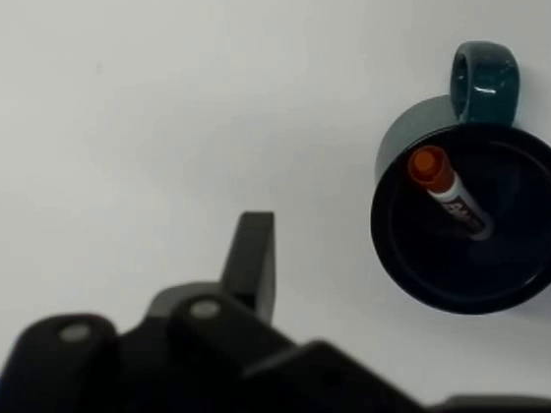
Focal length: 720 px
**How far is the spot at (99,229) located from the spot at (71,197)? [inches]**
1.1

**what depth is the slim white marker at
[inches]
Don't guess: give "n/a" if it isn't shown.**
14.1

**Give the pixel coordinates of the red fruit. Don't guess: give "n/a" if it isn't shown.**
n/a

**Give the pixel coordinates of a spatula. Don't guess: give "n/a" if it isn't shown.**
n/a

